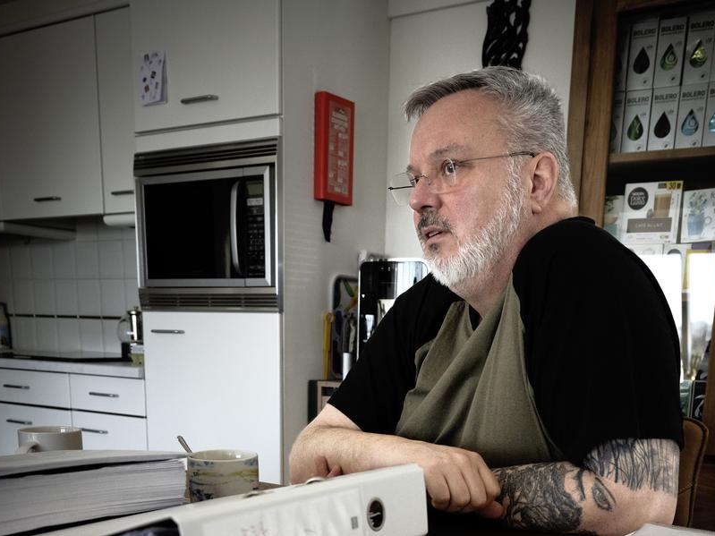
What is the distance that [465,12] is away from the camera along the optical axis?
90.3 inches

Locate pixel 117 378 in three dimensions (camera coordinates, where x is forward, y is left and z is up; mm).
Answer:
(2308, 1063, -489)

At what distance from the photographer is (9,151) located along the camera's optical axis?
279cm

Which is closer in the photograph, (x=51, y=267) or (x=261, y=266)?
(x=261, y=266)

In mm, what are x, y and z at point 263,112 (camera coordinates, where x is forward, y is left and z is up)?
(1914, 349, 580)

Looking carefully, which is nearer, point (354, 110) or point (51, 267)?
point (354, 110)

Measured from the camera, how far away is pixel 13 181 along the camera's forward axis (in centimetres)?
278

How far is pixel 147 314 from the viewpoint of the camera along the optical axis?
7.33 ft

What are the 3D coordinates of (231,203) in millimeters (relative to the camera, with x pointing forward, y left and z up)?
(1998, 488, 250)

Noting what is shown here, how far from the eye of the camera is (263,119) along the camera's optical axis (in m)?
1.92

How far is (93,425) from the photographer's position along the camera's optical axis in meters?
2.37

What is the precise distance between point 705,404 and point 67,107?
2993 mm

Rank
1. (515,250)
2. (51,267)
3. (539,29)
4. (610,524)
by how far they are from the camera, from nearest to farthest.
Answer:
(610,524)
(515,250)
(539,29)
(51,267)

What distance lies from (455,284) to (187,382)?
1.53m

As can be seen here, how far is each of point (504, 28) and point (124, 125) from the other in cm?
179

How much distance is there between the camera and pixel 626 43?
1772mm

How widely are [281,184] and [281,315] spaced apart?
0.49 meters

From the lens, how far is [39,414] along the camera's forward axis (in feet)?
8.38

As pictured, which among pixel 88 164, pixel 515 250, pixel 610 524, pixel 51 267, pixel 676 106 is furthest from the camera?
pixel 51 267

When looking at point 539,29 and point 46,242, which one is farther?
point 46,242

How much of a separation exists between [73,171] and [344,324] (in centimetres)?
160

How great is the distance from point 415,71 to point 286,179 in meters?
0.96

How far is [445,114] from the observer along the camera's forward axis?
0.96 m
